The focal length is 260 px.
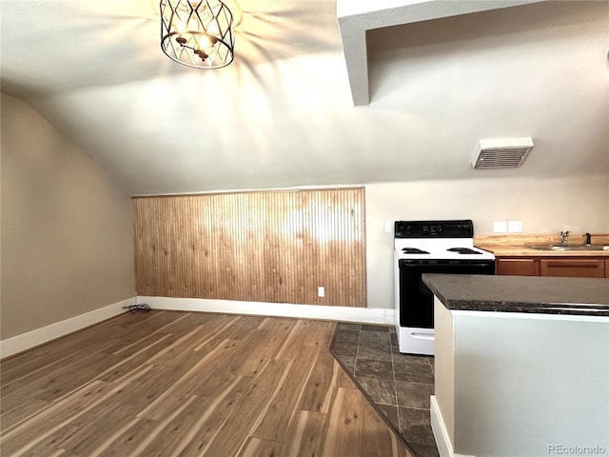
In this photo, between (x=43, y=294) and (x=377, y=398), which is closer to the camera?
(x=377, y=398)

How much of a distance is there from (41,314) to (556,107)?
5.25 m

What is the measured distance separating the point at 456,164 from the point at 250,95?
7.11 feet

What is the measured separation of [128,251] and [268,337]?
2.60 m

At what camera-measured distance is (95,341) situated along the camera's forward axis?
277 centimetres

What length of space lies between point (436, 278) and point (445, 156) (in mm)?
1757

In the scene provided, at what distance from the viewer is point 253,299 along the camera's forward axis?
347 centimetres

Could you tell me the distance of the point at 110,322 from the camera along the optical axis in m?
3.31

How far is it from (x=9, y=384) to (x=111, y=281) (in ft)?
5.23

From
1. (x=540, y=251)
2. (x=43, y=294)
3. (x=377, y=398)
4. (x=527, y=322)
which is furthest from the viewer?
(x=43, y=294)

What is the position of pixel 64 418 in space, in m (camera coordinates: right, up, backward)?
(-1.58, -1.25, -1.68)

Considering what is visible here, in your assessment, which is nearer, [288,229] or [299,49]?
[299,49]

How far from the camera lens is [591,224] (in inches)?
103

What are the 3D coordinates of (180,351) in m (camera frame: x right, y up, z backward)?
(-1.22, -1.21, -2.51)

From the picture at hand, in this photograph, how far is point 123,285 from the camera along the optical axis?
3691 millimetres

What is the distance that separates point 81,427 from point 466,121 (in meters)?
3.62

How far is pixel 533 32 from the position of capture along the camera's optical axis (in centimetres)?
164

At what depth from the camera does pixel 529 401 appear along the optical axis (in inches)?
41.3

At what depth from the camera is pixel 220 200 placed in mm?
3566

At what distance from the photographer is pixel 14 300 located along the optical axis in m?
2.51

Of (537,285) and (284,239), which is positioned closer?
(537,285)

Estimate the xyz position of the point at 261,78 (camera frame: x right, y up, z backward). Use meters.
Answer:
(-0.35, 1.22, -2.09)

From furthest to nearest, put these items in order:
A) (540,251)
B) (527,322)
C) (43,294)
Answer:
(43,294), (540,251), (527,322)
